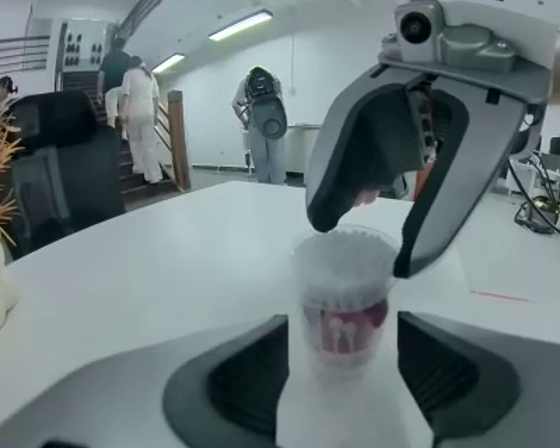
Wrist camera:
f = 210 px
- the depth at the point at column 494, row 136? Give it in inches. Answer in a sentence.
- The point at column 494, row 136 lies at roughly 2.6 in from the camera.
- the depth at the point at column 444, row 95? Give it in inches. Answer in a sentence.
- The point at column 444, row 95 lies at roughly 3.3 in from the camera.
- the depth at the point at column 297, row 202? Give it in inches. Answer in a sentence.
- The point at column 297, row 202 lies at roughly 18.3 in from the camera.
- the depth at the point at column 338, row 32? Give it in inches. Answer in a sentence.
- The point at column 338, row 32 lies at roughly 84.1 in from the camera.
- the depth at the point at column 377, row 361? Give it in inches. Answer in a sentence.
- The point at column 377, row 361 lies at roughly 5.0 in from the camera.
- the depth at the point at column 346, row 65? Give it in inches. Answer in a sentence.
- The point at column 346, row 65 lies at roughly 88.7 in from the camera.
